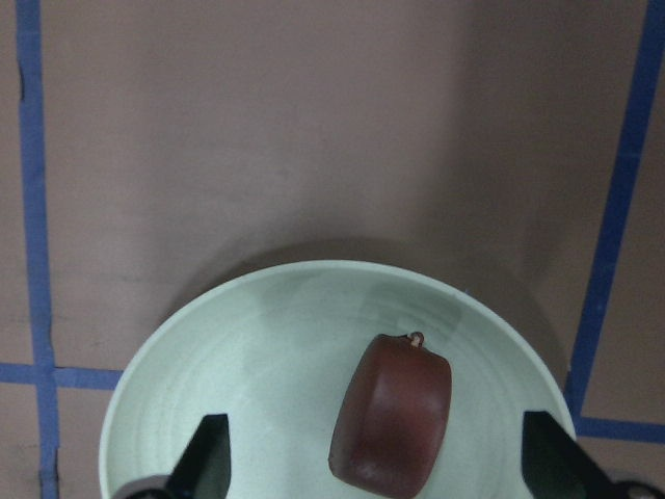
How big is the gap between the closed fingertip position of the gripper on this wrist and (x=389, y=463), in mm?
29

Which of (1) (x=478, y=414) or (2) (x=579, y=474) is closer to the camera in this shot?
(2) (x=579, y=474)

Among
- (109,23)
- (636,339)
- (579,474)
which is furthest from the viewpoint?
(636,339)

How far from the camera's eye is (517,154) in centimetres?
19.4

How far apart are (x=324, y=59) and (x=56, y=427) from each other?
21.0 centimetres

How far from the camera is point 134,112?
19.6cm

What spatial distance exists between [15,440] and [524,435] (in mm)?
232

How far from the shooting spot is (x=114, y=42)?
0.623ft

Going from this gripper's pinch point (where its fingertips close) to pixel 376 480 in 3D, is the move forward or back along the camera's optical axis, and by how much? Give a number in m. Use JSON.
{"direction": "forward", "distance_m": 0.021}

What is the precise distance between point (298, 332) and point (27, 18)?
167 millimetres

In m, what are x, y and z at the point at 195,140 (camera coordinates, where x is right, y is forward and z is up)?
(-0.058, 0.197, 0.044)

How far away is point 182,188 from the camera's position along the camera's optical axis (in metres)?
0.20

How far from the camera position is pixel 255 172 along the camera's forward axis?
19.9cm

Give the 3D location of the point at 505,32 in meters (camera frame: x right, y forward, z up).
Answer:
(0.065, 0.184, 0.083)

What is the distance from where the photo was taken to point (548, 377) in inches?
7.34

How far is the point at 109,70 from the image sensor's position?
0.631 feet

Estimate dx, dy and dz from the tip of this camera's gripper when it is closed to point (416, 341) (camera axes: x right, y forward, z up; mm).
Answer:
(21, 37, 20)

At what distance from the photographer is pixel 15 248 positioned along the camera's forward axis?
21.0 cm

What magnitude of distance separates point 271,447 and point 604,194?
0.18m

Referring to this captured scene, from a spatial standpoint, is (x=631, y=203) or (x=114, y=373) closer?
(x=631, y=203)

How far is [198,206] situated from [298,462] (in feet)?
0.41

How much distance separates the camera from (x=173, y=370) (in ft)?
0.68

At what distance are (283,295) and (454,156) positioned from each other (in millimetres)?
91

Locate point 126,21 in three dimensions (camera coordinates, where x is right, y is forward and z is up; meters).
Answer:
(-0.083, 0.188, 0.089)

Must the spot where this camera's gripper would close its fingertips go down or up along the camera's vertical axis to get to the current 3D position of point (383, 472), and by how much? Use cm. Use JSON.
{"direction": "down", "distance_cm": 2.5}

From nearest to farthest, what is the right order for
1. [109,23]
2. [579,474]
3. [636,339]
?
[579,474]
[109,23]
[636,339]

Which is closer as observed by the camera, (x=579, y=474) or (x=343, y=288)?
(x=579, y=474)
